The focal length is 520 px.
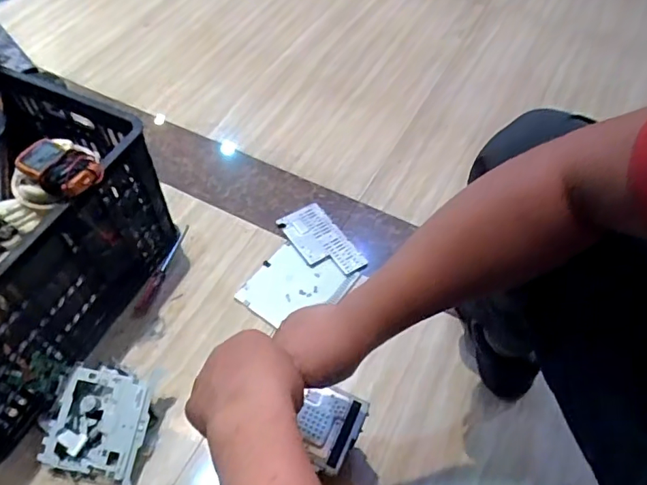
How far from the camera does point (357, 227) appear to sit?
1.042 metres

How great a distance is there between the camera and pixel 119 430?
0.767 meters

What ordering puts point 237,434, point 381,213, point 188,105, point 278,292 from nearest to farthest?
point 237,434
point 278,292
point 381,213
point 188,105

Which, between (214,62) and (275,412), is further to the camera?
(214,62)

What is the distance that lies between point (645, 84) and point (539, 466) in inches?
45.79

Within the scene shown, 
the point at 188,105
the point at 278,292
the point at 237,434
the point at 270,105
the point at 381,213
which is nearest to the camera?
the point at 237,434

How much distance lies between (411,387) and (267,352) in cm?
51.2

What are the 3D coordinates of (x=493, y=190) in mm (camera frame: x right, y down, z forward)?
(138, -42, 422)

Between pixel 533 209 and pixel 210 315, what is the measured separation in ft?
2.162

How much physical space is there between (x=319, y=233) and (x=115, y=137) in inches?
15.91

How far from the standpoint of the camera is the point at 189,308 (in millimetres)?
947

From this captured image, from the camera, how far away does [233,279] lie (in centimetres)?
97.2

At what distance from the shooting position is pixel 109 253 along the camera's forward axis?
0.824m

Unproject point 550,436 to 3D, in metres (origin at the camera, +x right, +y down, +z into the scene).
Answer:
(0.343, 0.294, 0.786)

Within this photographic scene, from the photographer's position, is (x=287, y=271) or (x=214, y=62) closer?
(x=287, y=271)

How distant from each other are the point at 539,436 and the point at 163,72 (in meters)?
1.155

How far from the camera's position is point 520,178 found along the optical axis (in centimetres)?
41.0

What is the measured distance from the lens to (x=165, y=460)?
2.568 ft

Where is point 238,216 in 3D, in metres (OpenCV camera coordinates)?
(-0.173, -0.053, 1.059)

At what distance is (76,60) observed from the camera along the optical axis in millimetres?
1404

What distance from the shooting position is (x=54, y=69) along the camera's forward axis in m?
1.420

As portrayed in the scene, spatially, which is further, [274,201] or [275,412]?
[274,201]

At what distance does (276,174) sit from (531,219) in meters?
0.801
